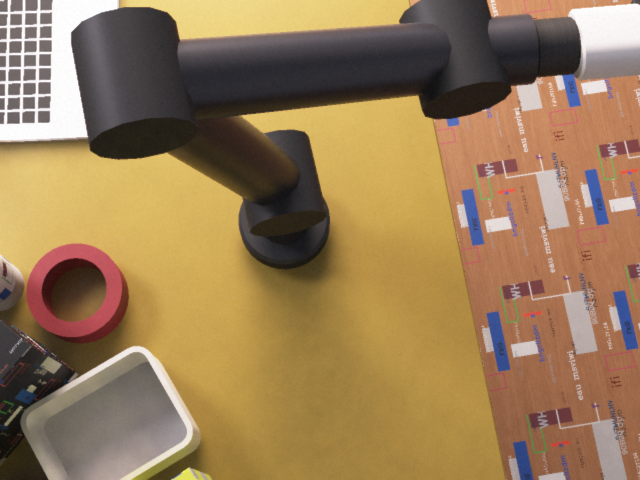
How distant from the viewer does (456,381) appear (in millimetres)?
1332

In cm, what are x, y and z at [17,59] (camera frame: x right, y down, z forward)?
(-38.2, -22.8, 141.8)

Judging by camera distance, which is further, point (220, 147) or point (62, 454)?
point (62, 454)

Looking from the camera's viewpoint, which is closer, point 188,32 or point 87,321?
point 87,321

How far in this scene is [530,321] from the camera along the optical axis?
82.04 inches

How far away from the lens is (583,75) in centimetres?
102.5

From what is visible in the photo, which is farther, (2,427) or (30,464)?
(30,464)

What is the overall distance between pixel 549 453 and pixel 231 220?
0.926 m

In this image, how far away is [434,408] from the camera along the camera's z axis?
1325mm

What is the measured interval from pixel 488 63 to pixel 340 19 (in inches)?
19.13

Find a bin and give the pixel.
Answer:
(112, 422)

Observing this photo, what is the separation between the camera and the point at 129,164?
4.586ft

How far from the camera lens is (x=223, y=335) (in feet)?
4.416

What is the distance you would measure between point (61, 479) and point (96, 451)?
0.066 m

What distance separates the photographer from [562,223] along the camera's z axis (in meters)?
2.129

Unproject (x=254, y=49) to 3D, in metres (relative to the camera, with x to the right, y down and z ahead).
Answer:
(-0.052, -0.152, 0.895)

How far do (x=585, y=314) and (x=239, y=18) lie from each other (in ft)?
3.193

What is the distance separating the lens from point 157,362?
50.27 inches
